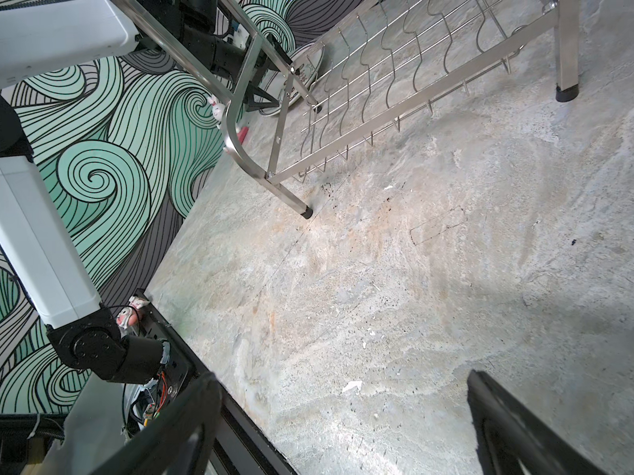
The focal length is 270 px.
So how far is the point at (126, 263) from the point at (214, 298) (centimeters)? Return JSON. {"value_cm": 37.5}
From the camera, how far is the point at (308, 234) (centimeters)? Return JSON. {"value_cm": 37.4}
Which is the far one, the point at (346, 385) or the point at (543, 373)? Return JSON. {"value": "point at (346, 385)"}
Tell me the distance between the camera and the point at (383, 459). (in centimeters) Return JSON. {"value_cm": 20.4}
What depth would a depth sensor at the camera report for the point at (126, 263) (centimeters)? Return JSON. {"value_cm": 69.8}
